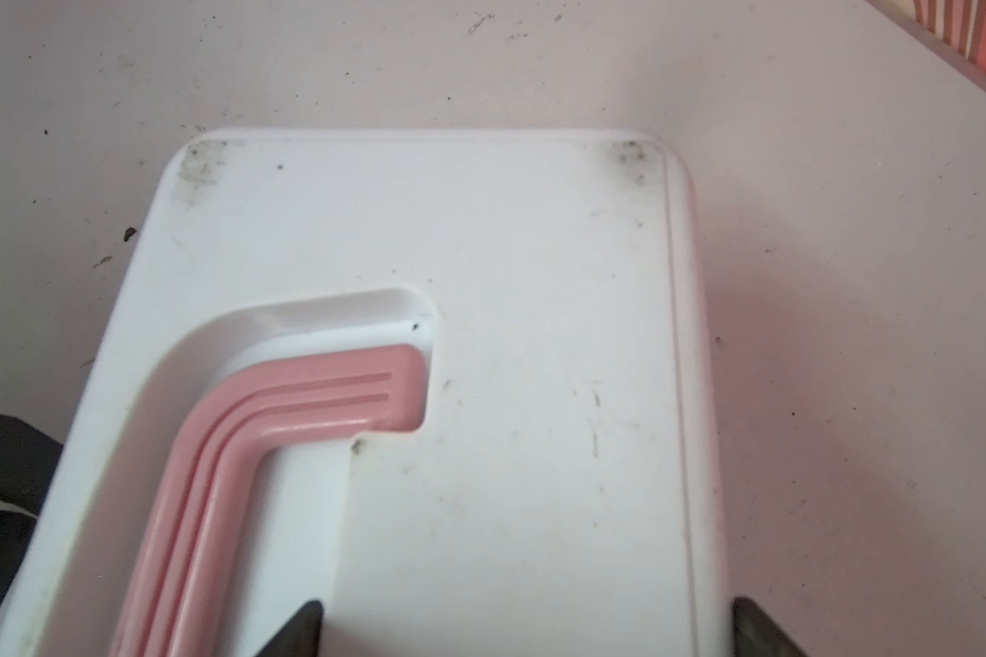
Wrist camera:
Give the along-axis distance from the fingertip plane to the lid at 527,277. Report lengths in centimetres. Roughly 3.8 cm ahead of the tips.
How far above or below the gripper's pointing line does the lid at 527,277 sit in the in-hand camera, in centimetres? Estimate: 5.3 cm up.
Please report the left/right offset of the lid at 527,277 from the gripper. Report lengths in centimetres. Just about 0.3 cm to the right.
